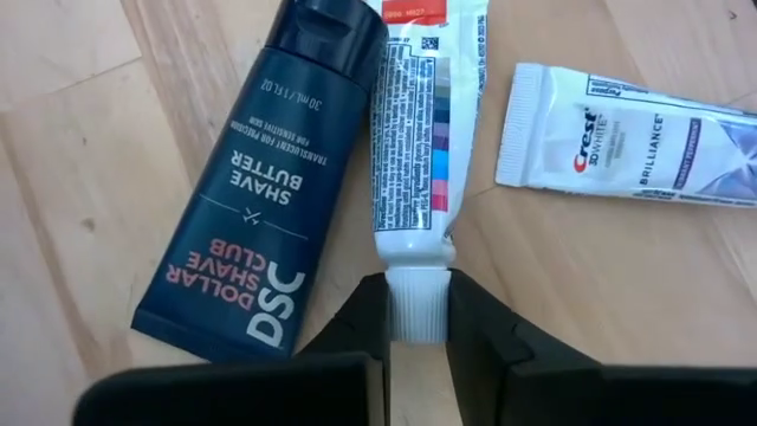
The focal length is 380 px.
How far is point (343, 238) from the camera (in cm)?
11.2
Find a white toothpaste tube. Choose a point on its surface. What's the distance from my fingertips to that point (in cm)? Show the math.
Where the fingertips would meet: pixel (417, 284), depth ~ 11.0 cm
White toothpaste tube: pixel (606, 137), depth ~ 10.4 cm
Ahead = object depth - fingertip depth = 10.4 - 11.0 = -0.6 cm
Right of the fingertips ~ 5.1 cm
Down from the fingertips ~ -4.1 cm
Straight-line distance = sqrt(ahead**2 + right**2 + down**2) = sqrt((-0.6)**2 + 5.1**2 + (-4.1)**2) = 6.6 cm
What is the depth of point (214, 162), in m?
0.10
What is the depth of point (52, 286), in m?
0.11
